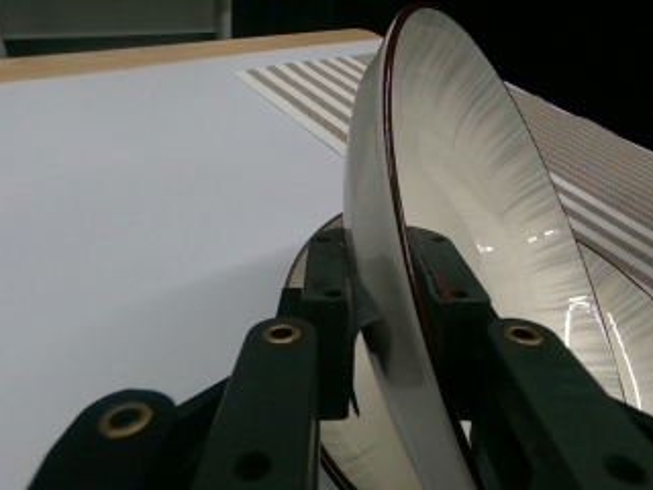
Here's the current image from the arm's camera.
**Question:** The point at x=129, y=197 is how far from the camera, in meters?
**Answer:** 0.269 m

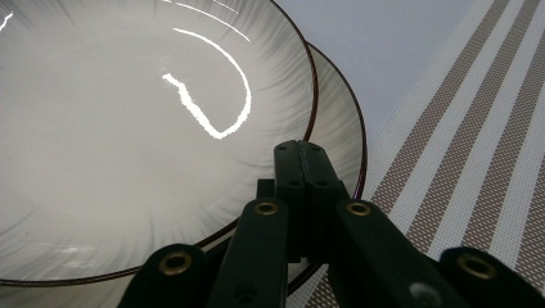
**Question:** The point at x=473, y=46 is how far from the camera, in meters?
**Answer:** 0.220 m

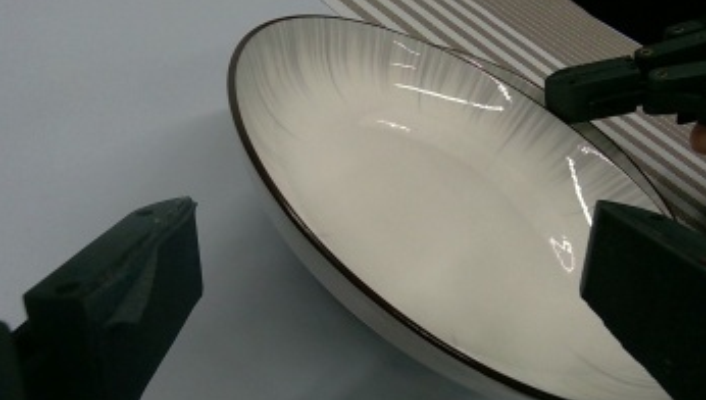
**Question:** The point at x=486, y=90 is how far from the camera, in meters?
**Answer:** 0.243 m

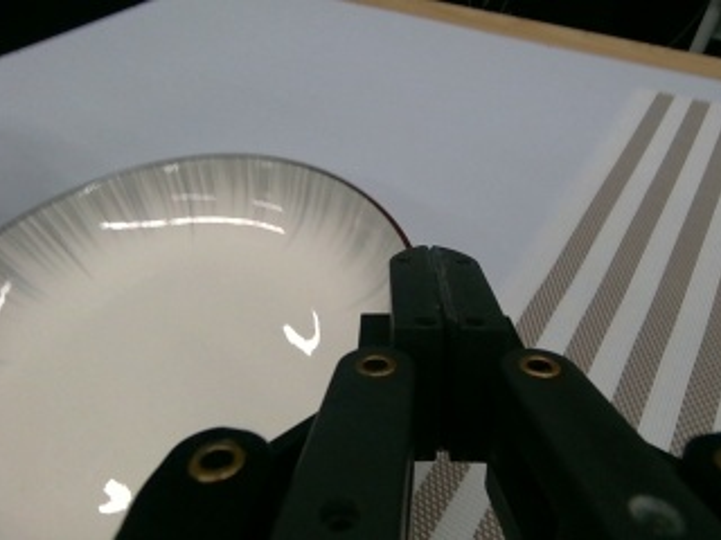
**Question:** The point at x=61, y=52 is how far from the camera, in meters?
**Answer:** 0.425 m

